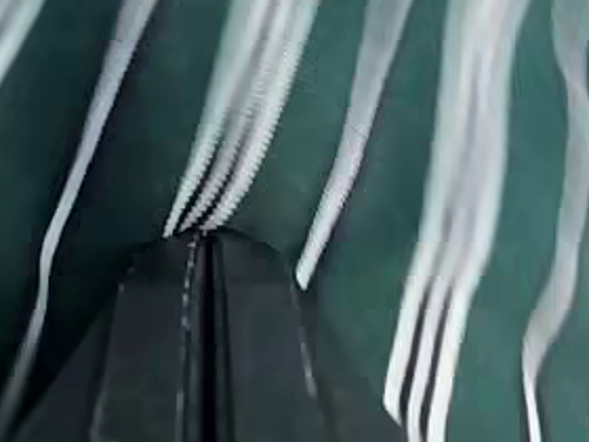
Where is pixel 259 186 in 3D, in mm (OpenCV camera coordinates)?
(-5, -5, 95)

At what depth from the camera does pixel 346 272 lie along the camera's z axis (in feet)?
0.324

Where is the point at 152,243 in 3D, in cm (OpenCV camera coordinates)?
(-1.9, 0.3, 8.2)

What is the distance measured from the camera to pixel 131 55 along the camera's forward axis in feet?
0.295

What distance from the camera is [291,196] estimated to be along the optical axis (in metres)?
0.095

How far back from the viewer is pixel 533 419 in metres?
0.115

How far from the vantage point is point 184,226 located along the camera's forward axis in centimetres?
8.9

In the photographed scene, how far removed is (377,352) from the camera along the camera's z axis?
9.9cm

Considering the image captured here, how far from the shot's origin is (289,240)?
0.091 meters

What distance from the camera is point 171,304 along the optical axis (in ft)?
0.223

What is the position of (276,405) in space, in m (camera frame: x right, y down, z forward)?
(-0.002, 0.017, 0.058)

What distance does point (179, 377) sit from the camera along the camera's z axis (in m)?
0.060
